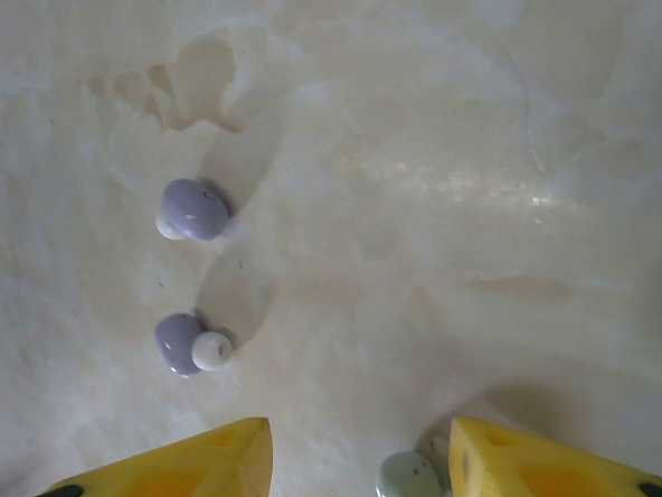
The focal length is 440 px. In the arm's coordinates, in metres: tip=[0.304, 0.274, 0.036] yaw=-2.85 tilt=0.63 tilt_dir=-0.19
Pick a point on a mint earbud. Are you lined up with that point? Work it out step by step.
Mint earbud: at (408, 493)
Going straight down, the gripper lands at: (412, 395)
Gap right in the picture ≈ 0.004 m
Gap up in the picture ≈ -0.021 m
Picture right, in the arm's axes = (cos(yaw), sin(yaw)) = (cos(-2.85), sin(-2.85)) = (-0.958, -0.287)
Picture up, in the arm's axes = (-sin(yaw), cos(yaw)) = (0.287, -0.958)
Move = gap right · picture right + gap up · picture up = 0.004 · (-0.958, -0.287) + (-0.021) · (0.287, -0.958) = (-0.010, 0.019) m
Target = tip + move = (0.304, 0.274) + (-0.010, 0.019) = (0.294, 0.293) m
Length of the move = √((-0.010)² + 0.019²) = 0.021 m
Lined up (within 0.02 m)? 0.021 ≥ 0.02, so no
